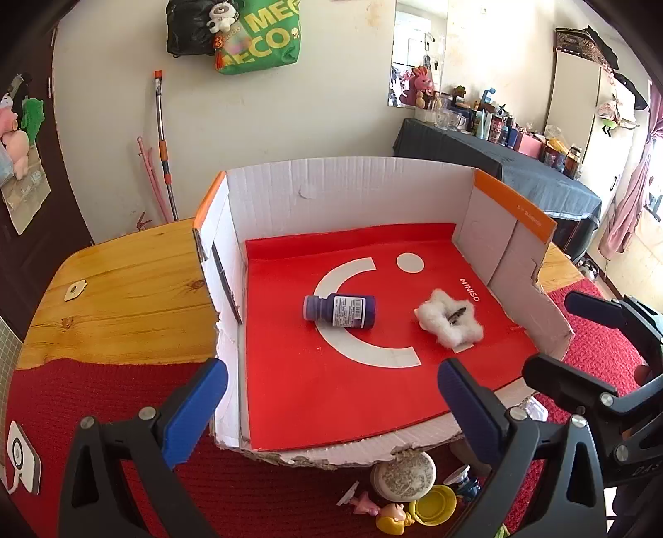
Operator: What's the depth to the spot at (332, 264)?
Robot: Approximately 273mm
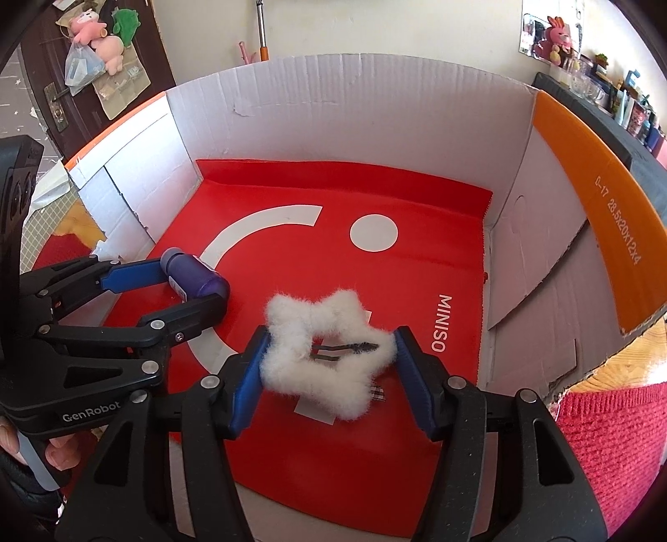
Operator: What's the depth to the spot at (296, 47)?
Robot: Approximately 821mm
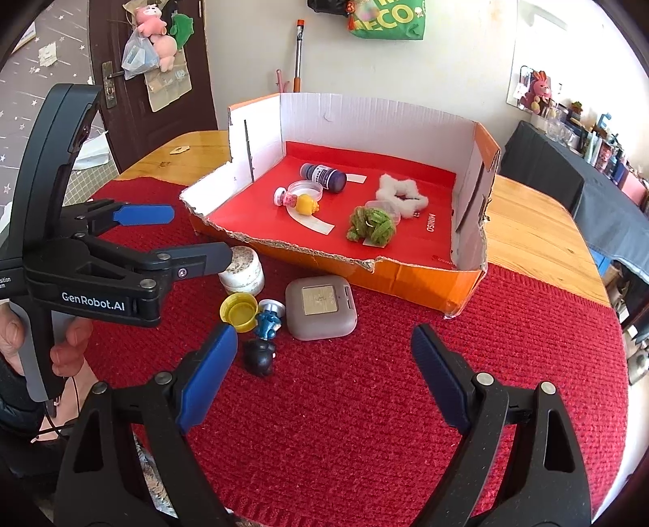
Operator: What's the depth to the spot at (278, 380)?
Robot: Approximately 151mm
